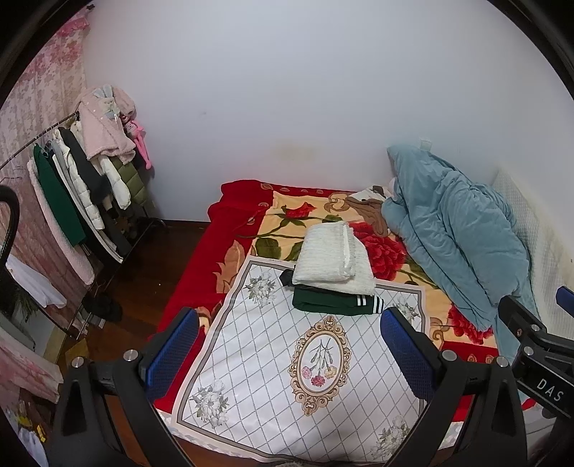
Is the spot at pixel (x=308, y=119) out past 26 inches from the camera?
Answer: Yep.
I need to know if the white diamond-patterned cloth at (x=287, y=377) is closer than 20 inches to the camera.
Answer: Nope.
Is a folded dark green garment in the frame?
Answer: Yep.
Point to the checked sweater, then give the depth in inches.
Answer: Not in the image.
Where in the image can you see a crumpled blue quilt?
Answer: (x=459, y=230)
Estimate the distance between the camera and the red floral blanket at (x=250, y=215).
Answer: 55.8 inches.
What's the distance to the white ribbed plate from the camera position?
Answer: No white ribbed plate in this image.
